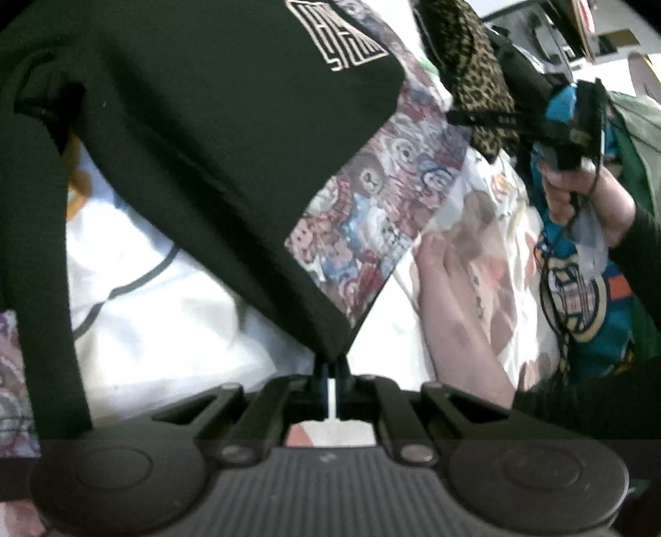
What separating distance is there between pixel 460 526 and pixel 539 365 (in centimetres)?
54.1

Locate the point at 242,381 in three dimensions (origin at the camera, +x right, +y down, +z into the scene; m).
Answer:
(-0.042, 0.045, 0.136)

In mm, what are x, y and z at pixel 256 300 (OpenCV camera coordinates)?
(-35, 6, 140)

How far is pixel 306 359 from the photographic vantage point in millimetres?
162

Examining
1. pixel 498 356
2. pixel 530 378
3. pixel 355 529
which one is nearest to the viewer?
pixel 355 529

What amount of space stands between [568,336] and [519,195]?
0.289 metres

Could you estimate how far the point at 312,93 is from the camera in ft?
0.544

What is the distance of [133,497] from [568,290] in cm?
61.3

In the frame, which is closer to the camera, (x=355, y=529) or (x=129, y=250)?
(x=355, y=529)

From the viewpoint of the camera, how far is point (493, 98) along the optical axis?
33.6 centimetres

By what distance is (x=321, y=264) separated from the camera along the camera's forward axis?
0.543ft

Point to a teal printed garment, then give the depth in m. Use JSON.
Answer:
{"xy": [586, 298], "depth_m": 0.396}

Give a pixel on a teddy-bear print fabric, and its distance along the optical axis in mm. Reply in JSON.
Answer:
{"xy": [372, 215], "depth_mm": 192}

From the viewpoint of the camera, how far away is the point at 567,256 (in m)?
0.435

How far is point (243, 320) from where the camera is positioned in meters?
0.141

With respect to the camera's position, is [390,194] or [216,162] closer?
[216,162]

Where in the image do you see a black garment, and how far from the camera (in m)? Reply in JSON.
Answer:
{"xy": [215, 136], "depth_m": 0.128}

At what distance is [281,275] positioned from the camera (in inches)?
5.57

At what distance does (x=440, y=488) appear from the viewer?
4.7 centimetres

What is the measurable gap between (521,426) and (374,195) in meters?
0.168
